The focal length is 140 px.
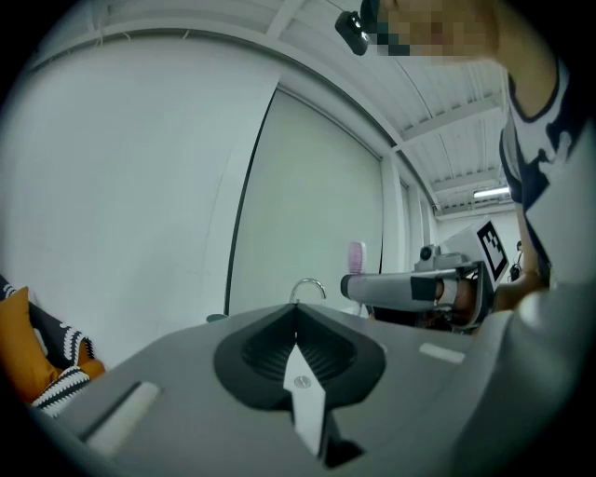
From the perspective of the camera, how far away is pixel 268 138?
830mm

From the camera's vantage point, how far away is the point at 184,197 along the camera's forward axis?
17.77 inches

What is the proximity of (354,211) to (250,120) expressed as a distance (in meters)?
1.07

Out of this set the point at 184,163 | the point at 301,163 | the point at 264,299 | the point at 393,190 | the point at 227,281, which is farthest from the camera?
the point at 393,190

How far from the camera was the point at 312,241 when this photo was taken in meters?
0.95

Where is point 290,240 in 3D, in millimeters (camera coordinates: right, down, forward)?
(-40, 22, 860)

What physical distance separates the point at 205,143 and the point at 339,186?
1.01 m

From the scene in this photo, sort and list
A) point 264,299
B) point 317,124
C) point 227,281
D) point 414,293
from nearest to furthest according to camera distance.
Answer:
point 414,293 < point 227,281 < point 264,299 < point 317,124

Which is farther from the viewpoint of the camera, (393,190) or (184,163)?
(393,190)

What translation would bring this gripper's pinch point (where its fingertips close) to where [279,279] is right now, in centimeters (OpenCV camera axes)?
(-10.7, 19.9, 69.7)

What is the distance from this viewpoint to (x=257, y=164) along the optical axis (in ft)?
2.56

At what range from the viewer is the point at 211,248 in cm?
49.1

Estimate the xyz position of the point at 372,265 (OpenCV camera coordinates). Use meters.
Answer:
(0.787, 0.291, 1.352)

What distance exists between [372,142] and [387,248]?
133.3cm

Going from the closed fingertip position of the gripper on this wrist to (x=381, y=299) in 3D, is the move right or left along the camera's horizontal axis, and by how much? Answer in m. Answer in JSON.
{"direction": "right", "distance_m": 0.062}

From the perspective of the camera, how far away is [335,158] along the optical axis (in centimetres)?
116.0

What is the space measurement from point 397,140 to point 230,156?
6.609 feet

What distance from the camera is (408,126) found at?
4.205 feet

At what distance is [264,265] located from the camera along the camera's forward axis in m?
0.76

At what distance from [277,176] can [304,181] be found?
0.679ft

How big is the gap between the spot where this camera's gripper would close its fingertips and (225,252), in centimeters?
49.7

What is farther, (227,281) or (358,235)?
(358,235)

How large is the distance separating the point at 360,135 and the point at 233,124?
1521mm

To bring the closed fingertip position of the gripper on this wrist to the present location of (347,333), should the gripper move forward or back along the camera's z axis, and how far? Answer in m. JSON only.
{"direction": "back", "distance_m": 0.047}

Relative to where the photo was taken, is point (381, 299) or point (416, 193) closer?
point (381, 299)

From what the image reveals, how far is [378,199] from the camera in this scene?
1511 millimetres

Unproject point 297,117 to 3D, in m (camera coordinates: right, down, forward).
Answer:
(0.008, -1.005, 0.973)
